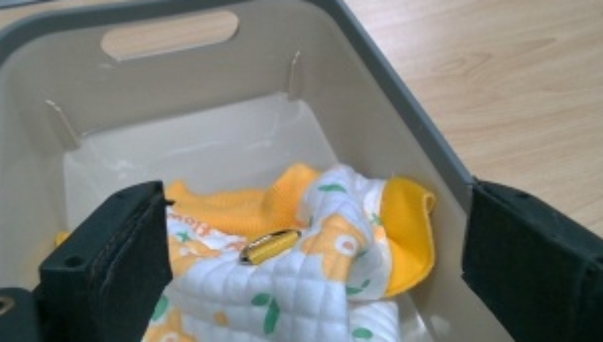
In camera coordinates, pixel (531, 155) has a depth of 320 mm.
In camera coordinates, pixel (21, 280) has a depth of 170 mm.
In camera coordinates, pixel (314, 25) has a depth of 277 mm.
In camera coordinates, pixel (137, 49) has a depth of 272 mm.
In camera coordinates, pixel (41, 5) has a depth of 375 mm.
In camera coordinates, pixel (147, 250) has a depth of 84 mm.
Pixel (314, 25) lies at a distance from pixel (137, 49) of about 113 mm.
The estimated distance from pixel (531, 155) to pixel (21, 280) is 321 mm.
